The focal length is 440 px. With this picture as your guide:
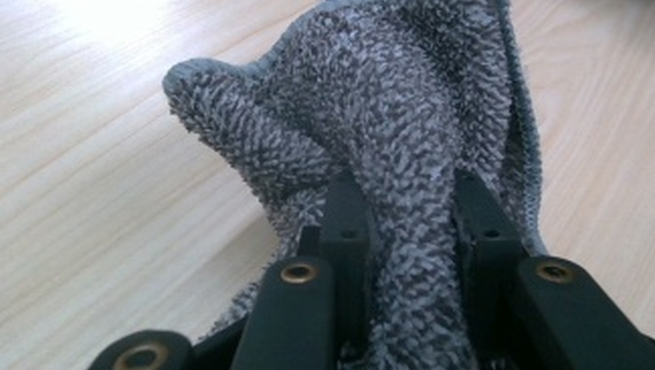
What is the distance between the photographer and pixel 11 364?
0.145 m

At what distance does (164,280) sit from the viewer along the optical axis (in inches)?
6.35

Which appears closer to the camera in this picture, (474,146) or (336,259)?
(336,259)

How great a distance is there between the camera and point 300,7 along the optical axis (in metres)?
0.241

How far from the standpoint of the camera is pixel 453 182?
88 millimetres

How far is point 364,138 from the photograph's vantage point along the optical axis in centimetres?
9.1

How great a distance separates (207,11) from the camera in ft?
0.767

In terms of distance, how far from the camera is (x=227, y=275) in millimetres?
163

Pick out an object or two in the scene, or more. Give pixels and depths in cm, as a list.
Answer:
- cloth (407, 124): 9.0 cm

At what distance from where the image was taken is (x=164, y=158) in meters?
0.187

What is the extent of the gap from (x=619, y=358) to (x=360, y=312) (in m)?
0.038

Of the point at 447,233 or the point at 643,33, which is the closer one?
the point at 447,233

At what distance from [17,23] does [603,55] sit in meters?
0.309

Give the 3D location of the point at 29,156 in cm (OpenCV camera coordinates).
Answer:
(-11.8, -1.1, 18.3)

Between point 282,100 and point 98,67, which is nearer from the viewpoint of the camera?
point 282,100

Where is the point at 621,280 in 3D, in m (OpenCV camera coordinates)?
(0.120, 0.039, 0.170)

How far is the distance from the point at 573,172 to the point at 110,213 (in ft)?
0.652

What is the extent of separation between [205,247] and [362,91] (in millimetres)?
101
